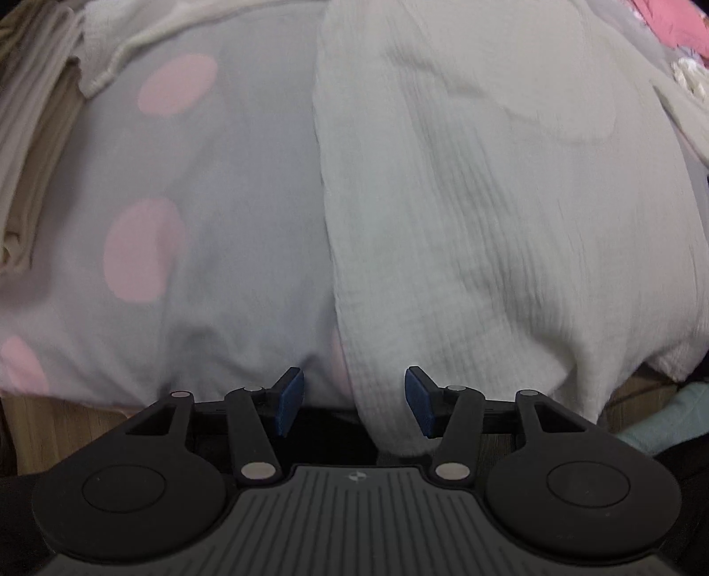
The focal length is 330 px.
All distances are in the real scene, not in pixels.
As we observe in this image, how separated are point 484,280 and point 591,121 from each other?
0.723ft

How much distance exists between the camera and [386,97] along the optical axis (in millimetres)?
201

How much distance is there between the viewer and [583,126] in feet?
0.709

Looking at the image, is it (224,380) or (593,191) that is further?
(593,191)

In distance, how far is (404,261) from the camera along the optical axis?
0.181 meters

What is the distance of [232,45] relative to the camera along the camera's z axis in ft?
0.686

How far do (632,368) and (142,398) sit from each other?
363mm

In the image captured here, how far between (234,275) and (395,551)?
0.553ft

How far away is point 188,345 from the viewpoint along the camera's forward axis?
0.570 feet

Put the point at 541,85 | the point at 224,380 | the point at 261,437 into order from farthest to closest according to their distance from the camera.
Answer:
1. the point at 541,85
2. the point at 224,380
3. the point at 261,437

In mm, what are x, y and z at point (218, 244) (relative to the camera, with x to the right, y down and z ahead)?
(-82, -30, 183)

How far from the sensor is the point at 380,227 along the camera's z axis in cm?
18.6

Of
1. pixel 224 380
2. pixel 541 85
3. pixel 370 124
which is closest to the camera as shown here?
pixel 224 380

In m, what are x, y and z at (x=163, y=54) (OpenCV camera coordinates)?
(-0.179, -0.223, 0.205)

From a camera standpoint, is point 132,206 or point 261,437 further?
point 132,206

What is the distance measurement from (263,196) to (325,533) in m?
0.182

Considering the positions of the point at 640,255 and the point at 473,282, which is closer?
the point at 473,282

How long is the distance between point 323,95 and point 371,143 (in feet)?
0.179

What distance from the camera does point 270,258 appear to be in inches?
7.23

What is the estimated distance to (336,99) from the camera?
0.657 feet

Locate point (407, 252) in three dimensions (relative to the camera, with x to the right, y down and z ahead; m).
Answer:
(0.028, -0.024, 0.183)

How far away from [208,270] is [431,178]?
0.476 feet

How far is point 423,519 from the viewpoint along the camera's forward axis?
0.046m
